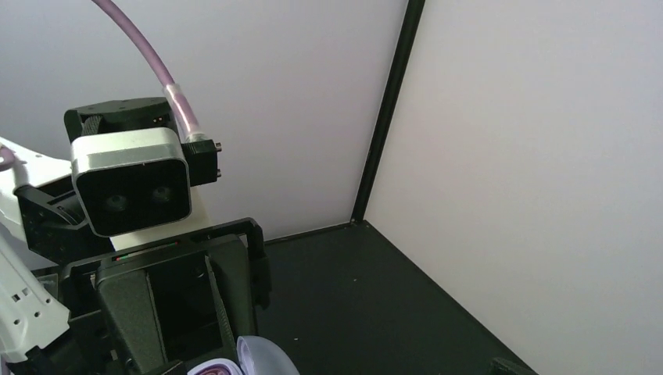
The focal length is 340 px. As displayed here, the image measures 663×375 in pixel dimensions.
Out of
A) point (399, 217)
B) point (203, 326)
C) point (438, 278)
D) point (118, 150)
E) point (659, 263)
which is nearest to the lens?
point (118, 150)

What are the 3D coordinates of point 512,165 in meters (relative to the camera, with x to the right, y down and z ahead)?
(0.379, -0.048, 0.690)

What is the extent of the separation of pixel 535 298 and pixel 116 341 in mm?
762

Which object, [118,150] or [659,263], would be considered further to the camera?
[659,263]

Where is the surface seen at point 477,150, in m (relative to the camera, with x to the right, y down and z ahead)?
(0.332, -0.085, 0.749)

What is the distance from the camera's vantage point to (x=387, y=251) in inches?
37.53

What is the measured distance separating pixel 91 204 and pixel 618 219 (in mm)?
717

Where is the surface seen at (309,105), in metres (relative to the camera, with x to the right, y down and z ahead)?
(-0.045, -0.203, 0.821)

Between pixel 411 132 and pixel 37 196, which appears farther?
pixel 411 132

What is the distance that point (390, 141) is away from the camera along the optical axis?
96.9 cm

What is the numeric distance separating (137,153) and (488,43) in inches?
29.59

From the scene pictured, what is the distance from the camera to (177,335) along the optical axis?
0.172 m

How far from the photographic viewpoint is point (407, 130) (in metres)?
0.911

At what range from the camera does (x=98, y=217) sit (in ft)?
0.468

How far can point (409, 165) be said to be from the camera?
92.1 cm

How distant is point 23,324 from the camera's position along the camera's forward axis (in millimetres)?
385

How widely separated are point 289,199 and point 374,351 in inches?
17.60

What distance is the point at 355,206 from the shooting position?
43.49 inches

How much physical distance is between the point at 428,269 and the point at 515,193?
324 millimetres

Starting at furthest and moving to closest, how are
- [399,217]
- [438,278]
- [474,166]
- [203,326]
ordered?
[399,217], [438,278], [474,166], [203,326]

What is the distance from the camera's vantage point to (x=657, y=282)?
52.8 cm

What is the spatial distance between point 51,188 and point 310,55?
1.971 ft

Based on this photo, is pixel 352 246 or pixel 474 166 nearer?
pixel 474 166
